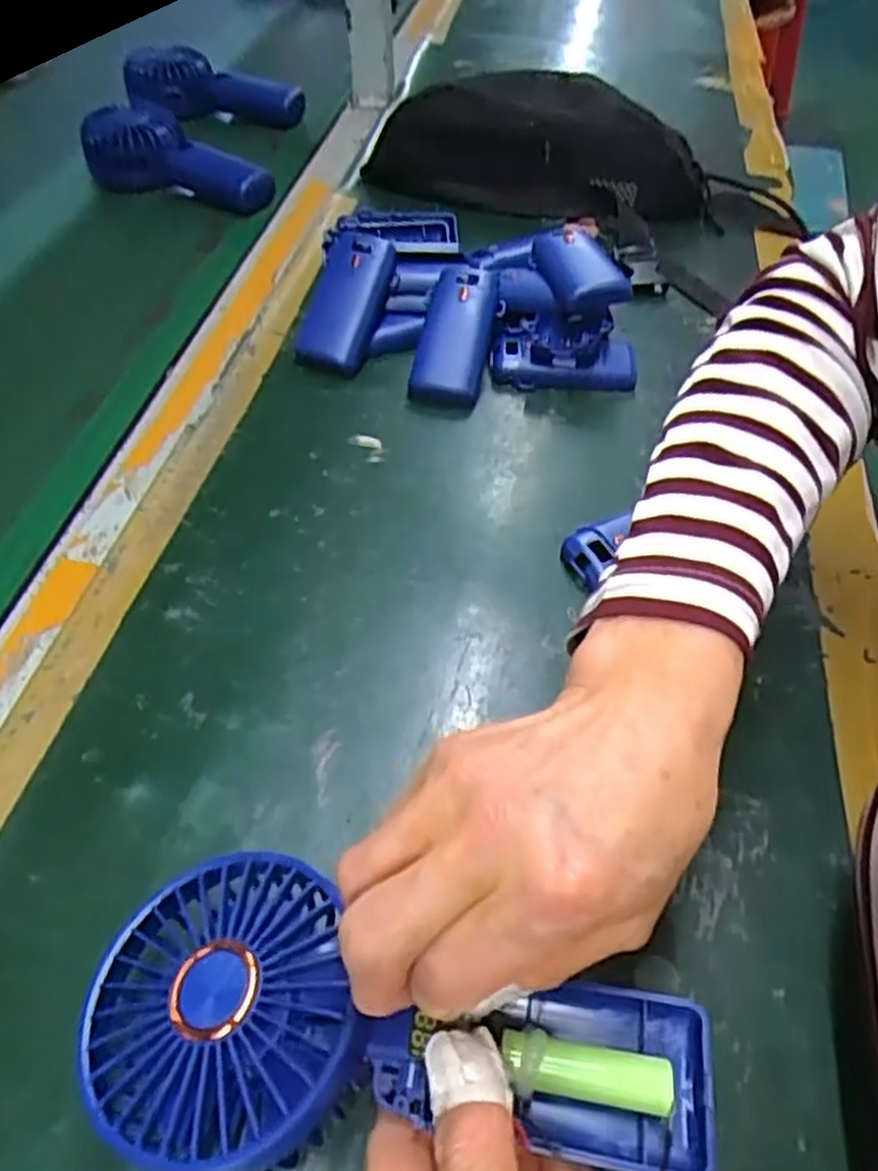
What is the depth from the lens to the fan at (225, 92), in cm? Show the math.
Opposite edges: (125, 59), (299, 124)
Real span parallel to the image plane ≈ 19.0 cm
Apparent span = √((299 - 125)² + (124 - 59)²) = 186 px
Focal length ≈ 770 px
Distance = focal length · real span / apparent span = 770 · 19.0 / 186 = 78.7 cm
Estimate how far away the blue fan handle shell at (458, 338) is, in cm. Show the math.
Opposite edges: (470, 268), (439, 407)
Real span parallel to the image plane ≈ 9.1 cm
Apparent span = √((470 - 439)² + (407 - 268)²) = 142 px
Distance = focal length · real span / apparent span = 770 · 9.1 / 142 = 49.3 cm
